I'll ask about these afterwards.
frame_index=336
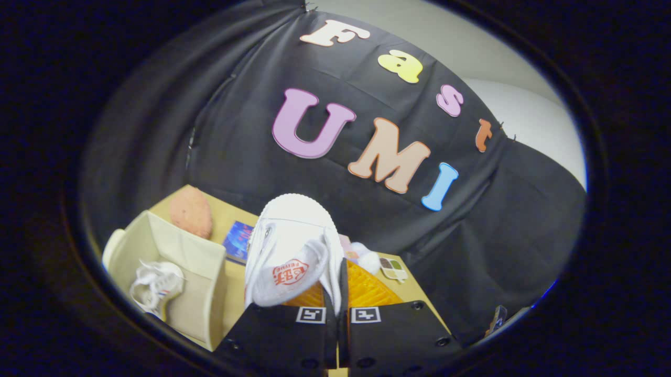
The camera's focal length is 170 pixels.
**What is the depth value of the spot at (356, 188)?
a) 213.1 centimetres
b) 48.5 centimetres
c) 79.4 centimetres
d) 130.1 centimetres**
c) 79.4 centimetres

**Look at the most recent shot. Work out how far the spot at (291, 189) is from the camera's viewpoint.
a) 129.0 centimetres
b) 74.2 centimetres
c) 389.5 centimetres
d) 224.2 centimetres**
b) 74.2 centimetres

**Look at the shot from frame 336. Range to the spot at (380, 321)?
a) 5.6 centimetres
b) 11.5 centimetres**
a) 5.6 centimetres

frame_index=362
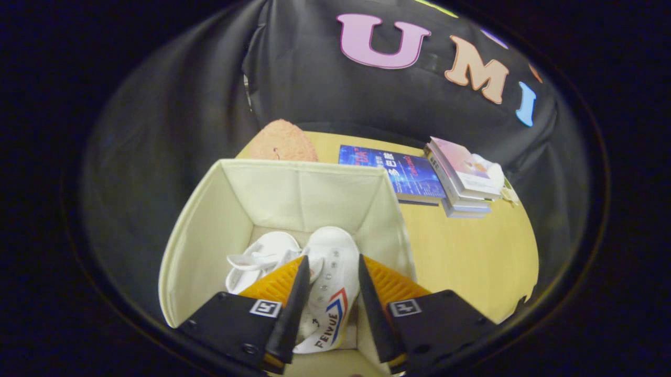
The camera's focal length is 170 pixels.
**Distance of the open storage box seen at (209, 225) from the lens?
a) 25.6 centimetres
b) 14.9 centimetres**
b) 14.9 centimetres

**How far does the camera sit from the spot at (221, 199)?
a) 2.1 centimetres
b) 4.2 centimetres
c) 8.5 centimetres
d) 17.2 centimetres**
d) 17.2 centimetres

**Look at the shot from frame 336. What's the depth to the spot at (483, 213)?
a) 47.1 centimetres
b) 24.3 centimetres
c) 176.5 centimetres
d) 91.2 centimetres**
d) 91.2 centimetres

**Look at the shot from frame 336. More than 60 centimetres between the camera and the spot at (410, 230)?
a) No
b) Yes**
b) Yes

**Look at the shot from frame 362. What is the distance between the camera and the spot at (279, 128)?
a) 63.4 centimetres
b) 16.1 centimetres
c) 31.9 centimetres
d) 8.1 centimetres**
c) 31.9 centimetres

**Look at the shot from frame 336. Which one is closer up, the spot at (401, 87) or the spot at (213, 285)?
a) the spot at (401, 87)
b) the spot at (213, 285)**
b) the spot at (213, 285)

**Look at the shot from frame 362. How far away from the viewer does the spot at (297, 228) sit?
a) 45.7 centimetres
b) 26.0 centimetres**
b) 26.0 centimetres

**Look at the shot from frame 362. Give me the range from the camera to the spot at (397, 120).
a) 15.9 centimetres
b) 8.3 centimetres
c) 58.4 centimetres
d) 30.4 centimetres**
c) 58.4 centimetres

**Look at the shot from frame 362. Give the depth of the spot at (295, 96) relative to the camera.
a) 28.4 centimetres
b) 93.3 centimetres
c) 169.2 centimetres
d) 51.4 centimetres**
d) 51.4 centimetres

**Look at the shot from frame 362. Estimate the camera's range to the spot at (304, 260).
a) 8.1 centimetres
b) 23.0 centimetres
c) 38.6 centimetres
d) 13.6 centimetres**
d) 13.6 centimetres

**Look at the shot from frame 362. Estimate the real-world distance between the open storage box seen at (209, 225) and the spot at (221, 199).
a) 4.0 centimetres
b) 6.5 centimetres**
a) 4.0 centimetres

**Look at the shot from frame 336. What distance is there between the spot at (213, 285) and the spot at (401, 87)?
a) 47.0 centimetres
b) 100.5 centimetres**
b) 100.5 centimetres

